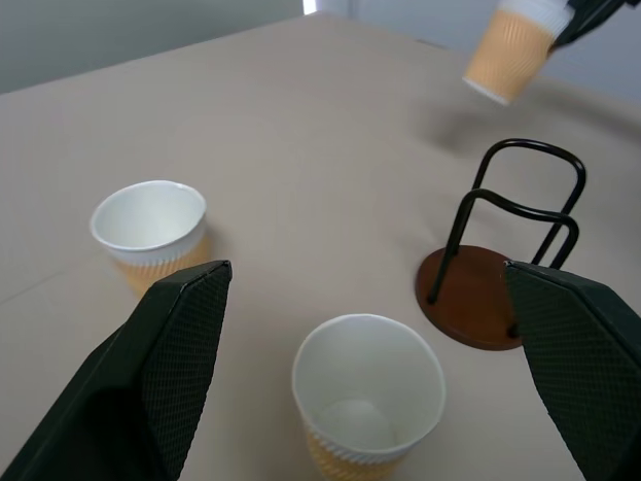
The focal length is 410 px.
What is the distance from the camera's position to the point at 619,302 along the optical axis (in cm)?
7.1

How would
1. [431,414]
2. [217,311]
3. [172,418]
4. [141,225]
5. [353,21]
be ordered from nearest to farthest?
[172,418], [217,311], [431,414], [141,225], [353,21]

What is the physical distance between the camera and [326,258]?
353mm

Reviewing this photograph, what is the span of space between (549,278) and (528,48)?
343mm

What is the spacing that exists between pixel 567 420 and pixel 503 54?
0.365 m

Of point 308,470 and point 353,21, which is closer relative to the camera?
point 308,470

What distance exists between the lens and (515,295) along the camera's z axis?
0.317 feet

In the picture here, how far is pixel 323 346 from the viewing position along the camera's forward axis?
208 mm

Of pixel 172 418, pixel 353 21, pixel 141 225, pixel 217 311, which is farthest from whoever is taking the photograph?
pixel 353 21

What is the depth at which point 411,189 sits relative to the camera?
0.424 m

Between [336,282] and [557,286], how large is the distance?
25.6cm

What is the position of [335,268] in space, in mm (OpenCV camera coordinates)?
(13, 24, 344)

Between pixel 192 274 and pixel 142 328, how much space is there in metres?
0.021

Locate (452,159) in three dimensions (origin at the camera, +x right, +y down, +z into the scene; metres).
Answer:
(0.150, -0.093, 0.463)

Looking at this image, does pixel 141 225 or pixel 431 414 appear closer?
pixel 431 414

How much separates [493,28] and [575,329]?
374mm

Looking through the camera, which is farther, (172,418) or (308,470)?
(308,470)

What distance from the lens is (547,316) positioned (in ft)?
0.270

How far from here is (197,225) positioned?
25.7 centimetres

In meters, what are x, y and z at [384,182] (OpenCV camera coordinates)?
(0.068, -0.061, 0.432)

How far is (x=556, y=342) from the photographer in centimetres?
7.9

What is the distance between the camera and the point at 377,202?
0.407m

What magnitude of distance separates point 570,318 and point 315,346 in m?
0.143
